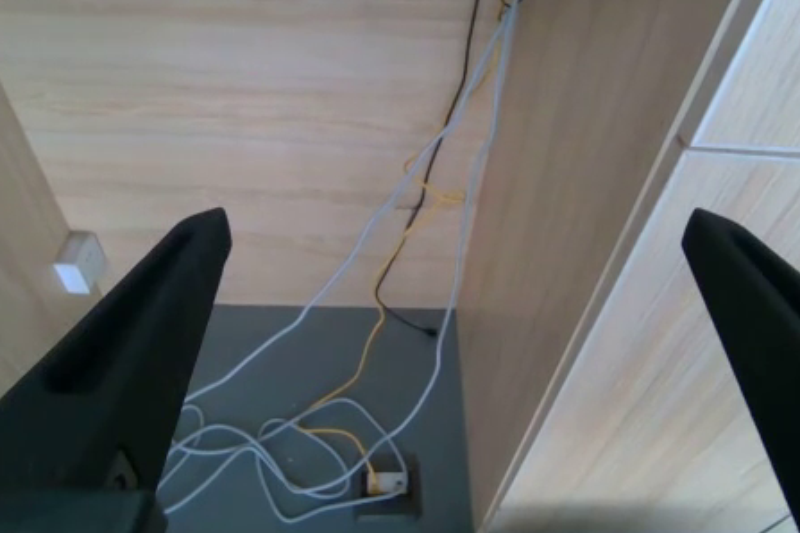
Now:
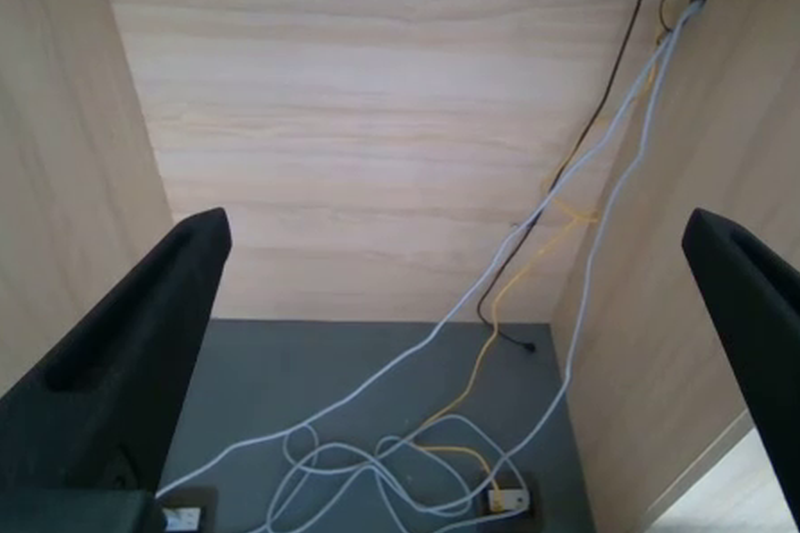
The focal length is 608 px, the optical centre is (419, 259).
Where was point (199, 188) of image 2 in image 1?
[76, 170]
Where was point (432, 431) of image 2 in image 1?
[318, 414]
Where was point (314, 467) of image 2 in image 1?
[194, 448]
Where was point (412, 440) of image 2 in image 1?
[297, 423]
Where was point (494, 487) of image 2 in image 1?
[370, 469]
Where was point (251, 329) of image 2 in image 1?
hidden
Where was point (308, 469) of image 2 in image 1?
[188, 450]
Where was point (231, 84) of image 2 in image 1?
[89, 62]
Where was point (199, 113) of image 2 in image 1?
[62, 91]
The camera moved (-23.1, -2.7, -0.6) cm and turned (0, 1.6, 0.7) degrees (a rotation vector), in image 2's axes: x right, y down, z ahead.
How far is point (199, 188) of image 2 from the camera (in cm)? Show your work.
Match in image 1: (76, 170)
Lens distortion: small
Corrected for the turn = (76, 170) rotated by (0, -1.6, -0.7) degrees = (52, 173)
Parallax in x = 52 − 199 = -147 px
Pixels from centre = 52 − 419 = -367 px
Depth = (focal length × move right − pixels from centre × move ahead) ÷ parallax = (608 × (-23.1) − (-367) × (-0.6)) ÷ (-147) = (-14044.8 − 220.2) ÷ (-147) = -14265 ÷ (-147) = 97.0 cm
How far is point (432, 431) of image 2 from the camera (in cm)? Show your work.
Match in image 1: (318, 414)
Lens distortion: small
Corrected for the turn = (318, 414) rotated by (0, -1.6, -0.7) degrees = (302, 416)
Parallax in x = 302 − 432 = -130 px
Pixels from centre = 302 − 419 = -117 px
Depth = (focal length × move right − pixels from centre × move ahead) ÷ parallax = (608 × (-23.1) − (-117) × (-0.6)) ÷ (-130) = (-14044.8 − 70.2) ÷ (-130) = -14115 ÷ (-130) = 108.6 cm
